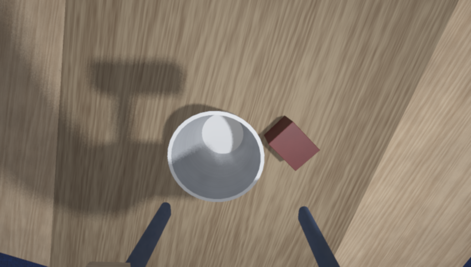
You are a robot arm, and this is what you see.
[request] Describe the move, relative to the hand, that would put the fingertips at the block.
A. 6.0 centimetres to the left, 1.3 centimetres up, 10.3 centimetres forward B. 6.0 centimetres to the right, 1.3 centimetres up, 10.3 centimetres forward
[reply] B
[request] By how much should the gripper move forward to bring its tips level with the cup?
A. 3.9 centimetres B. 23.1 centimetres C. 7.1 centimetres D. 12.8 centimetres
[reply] D
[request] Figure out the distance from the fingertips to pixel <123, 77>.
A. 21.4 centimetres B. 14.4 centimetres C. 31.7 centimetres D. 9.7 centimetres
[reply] A
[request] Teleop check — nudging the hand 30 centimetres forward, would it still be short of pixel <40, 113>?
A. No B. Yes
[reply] A
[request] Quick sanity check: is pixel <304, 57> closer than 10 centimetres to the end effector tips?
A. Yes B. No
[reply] B
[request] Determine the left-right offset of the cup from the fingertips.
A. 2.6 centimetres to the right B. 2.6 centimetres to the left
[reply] B
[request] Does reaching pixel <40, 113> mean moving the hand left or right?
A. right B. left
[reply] B
